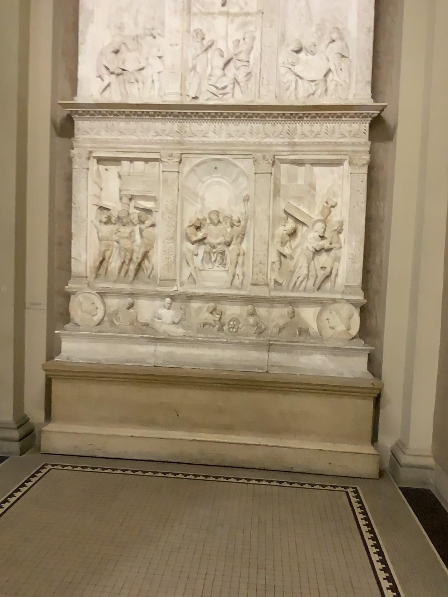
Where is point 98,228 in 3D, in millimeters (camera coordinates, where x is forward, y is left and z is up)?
(4215, 1076, 578)

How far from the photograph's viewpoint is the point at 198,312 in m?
4.17

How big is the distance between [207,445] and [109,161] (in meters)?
2.49

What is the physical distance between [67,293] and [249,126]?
2108 mm

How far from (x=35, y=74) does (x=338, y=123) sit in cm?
254

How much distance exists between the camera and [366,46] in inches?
157

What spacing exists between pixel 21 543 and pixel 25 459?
4.04 ft

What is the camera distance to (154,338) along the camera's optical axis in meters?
4.18

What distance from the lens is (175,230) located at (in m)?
4.19

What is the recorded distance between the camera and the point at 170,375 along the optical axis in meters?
4.09

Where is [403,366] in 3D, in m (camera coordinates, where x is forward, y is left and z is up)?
(3.99, -1.43, -0.56)

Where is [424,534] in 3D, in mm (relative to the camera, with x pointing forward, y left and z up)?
(3084, -1238, -1472)

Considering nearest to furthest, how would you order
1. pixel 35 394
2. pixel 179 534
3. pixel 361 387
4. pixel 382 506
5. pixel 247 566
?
pixel 247 566, pixel 179 534, pixel 382 506, pixel 361 387, pixel 35 394

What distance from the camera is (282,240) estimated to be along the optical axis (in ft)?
13.5

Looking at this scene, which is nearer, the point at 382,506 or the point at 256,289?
the point at 382,506

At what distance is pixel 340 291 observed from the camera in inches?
160

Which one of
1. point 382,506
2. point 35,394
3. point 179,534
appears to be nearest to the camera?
point 179,534

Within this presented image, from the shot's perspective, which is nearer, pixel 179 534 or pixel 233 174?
pixel 179 534

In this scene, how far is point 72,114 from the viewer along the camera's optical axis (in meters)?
4.16

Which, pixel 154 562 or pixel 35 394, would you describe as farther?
pixel 35 394

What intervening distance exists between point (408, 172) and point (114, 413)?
310cm

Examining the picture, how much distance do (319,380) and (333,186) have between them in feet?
5.18

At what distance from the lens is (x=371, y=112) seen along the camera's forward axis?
3.97 meters
